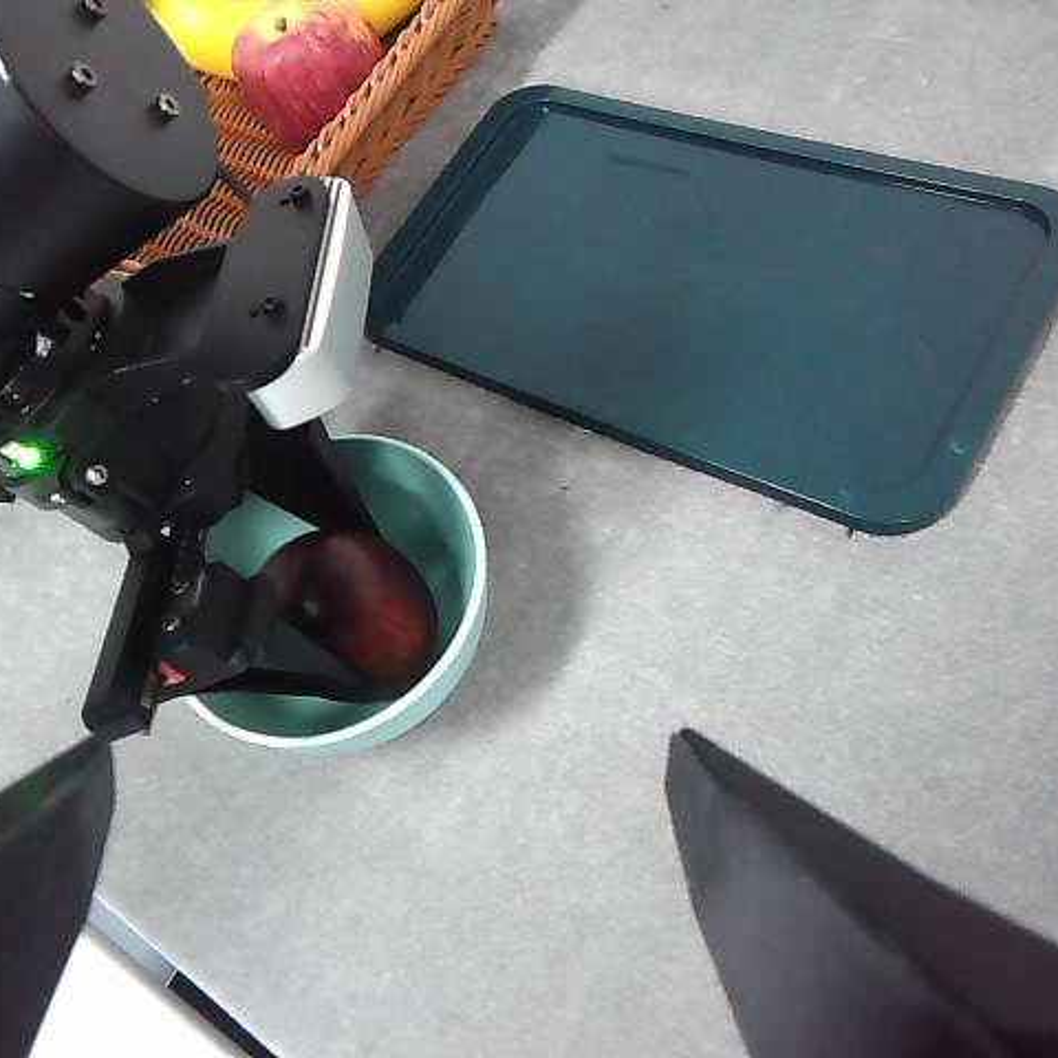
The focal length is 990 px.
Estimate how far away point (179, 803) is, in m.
0.381
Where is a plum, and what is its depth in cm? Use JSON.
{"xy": [369, 607], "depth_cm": 32.8}
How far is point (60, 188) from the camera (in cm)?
19.5
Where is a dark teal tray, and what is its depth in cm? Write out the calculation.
Position in the image: (726, 289)
Edge pixels: (444, 168), (1022, 385)
Span in pixels = sqrt((1022 - 444)^2 + (385 - 168)^2) = 617 px
True span ≈ 27.1 cm
Distance = focal length * true span / span in pixels = 990 * 27.1 / 617 = 43.5 cm
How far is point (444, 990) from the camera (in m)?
0.322
